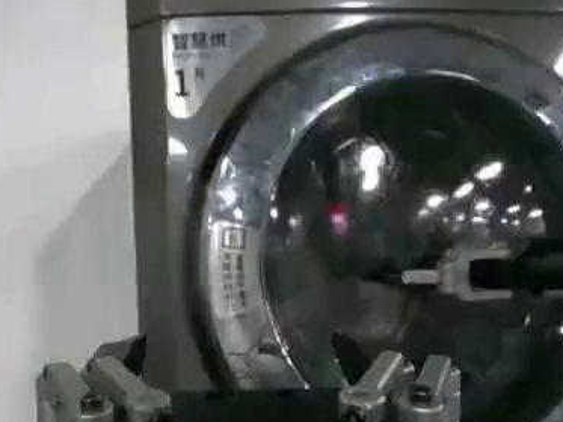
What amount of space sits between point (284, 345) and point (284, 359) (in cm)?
1.4

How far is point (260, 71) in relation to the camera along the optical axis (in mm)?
612

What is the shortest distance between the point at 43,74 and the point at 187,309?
3.733 feet

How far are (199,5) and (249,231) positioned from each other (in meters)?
0.29

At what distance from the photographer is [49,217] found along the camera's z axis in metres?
1.31

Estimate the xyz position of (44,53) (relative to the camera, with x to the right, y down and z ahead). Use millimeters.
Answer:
(-691, -460, 1394)

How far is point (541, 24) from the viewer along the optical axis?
696 mm

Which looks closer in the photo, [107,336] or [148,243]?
[148,243]

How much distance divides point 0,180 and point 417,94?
3.828 feet

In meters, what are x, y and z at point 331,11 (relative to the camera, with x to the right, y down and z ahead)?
(0.059, -0.248, 0.641)

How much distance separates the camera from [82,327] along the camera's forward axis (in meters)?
1.27

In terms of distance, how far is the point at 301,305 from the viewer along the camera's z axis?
58.7cm

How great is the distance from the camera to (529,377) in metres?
0.61

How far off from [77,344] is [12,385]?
0.20 meters

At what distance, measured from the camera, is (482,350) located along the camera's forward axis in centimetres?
62.7

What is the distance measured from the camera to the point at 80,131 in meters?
1.36

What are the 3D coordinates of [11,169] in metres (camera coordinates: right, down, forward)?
(-0.759, -0.118, 1.322)

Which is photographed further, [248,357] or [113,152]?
[113,152]

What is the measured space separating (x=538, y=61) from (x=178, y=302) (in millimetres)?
543

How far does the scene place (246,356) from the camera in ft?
1.70

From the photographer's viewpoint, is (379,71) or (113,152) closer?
(379,71)
